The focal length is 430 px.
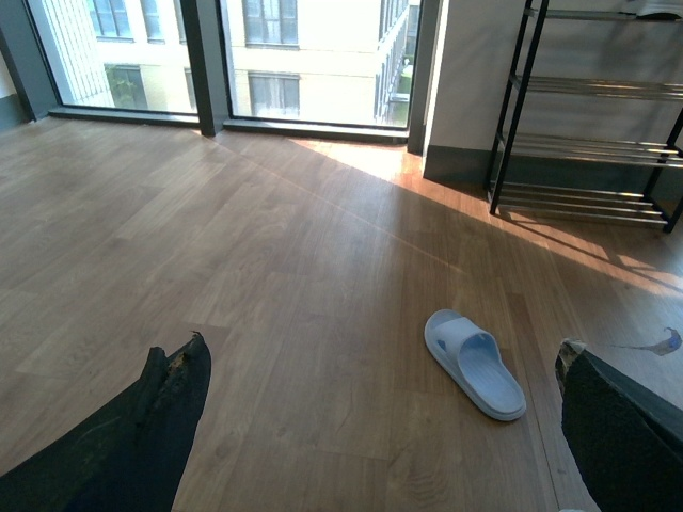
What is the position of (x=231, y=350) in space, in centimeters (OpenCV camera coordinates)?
(-19.7, 15.8, 75.9)

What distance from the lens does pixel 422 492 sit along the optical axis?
1.858 ft

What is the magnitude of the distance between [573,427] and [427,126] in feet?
5.04

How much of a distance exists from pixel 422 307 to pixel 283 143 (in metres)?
1.03

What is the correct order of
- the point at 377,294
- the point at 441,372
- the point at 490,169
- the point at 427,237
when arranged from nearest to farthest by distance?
the point at 441,372
the point at 377,294
the point at 427,237
the point at 490,169

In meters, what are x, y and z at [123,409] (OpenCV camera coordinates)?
(-0.037, 0.025, 0.072)

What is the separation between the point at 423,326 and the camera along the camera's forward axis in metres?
0.82

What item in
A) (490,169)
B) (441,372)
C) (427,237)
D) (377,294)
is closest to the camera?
(441,372)

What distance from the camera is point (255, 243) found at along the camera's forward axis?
3.445ft

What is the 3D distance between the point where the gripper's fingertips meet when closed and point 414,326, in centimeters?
73.4

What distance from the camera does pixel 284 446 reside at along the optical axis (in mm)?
619

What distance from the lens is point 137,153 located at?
1.54 m

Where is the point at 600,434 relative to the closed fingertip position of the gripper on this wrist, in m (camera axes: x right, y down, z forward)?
(0.042, 0.013, -0.018)

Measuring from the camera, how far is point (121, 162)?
1477 mm

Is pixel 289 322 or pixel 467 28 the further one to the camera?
pixel 467 28

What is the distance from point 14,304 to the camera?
856mm

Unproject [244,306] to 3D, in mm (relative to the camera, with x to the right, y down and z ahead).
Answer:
(-194, 90, 855)

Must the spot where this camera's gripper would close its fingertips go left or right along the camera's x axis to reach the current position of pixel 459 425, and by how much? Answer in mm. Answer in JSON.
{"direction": "right", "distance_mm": 172}

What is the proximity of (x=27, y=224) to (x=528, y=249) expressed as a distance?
1305 mm

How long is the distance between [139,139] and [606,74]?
1627 millimetres

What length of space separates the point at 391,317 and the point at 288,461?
33.9 cm

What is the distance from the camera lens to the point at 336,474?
0.59 meters

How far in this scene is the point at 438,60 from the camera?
4.368 ft

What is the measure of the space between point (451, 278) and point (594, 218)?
556 mm

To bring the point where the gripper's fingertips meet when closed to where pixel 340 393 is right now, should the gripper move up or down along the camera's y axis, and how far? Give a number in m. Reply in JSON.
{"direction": "down", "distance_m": 0.193}

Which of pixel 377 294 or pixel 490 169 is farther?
pixel 490 169

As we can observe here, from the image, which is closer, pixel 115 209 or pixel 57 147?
pixel 115 209
